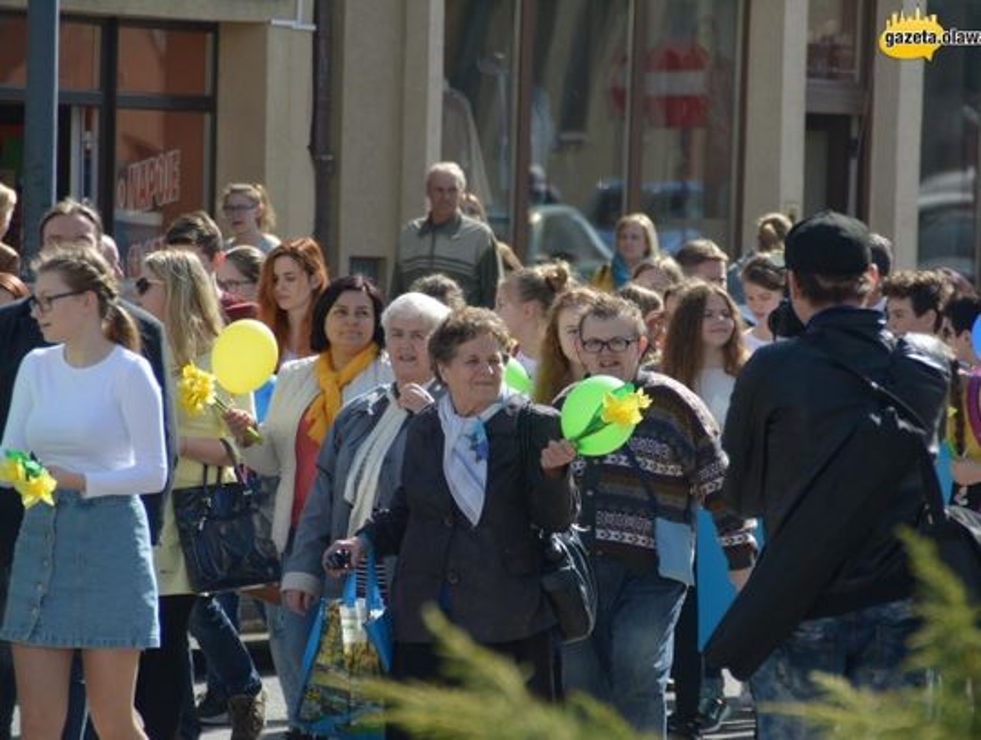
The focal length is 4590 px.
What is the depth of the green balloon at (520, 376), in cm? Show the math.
Edges: (506, 362), (529, 394)
Physical size ~ 14.0 cm
Size in the image = sqrt((529 - 506)**2 + (394 - 362)**2) = 39 px
Depth = focal length * physical size / size in the image = 4590 * 14.0 / 39 = 1647.7 cm
